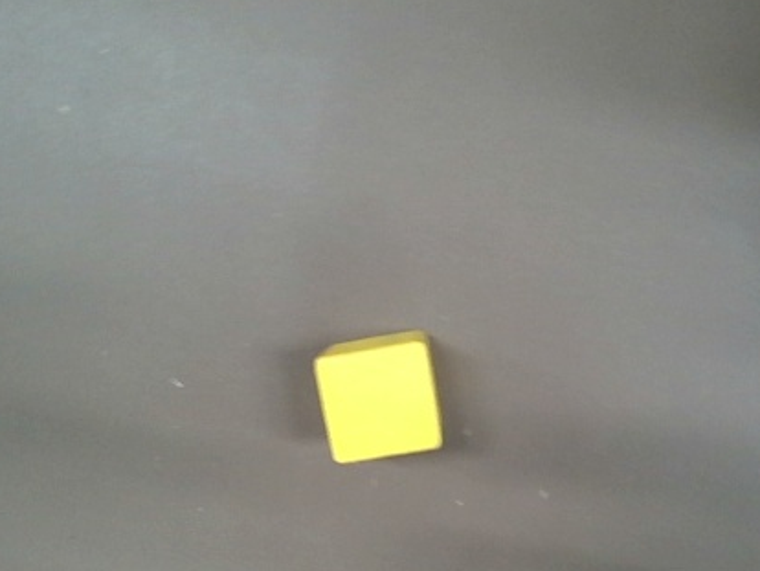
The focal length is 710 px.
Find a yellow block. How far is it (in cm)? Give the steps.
Location: (375, 382)
Edges: (322, 406), (434, 388)
Size in the image = √((434 − 322)² + (406 − 388)²) = 113 px
Actual size ≈ 5.0 cm
Distance from the camera = focal length × actual size ÷ size in the image = 710 × 5.0 ÷ 113 = 31.4 cm
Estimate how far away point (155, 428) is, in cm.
37.0
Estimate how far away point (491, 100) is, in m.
0.336
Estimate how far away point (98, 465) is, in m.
0.375
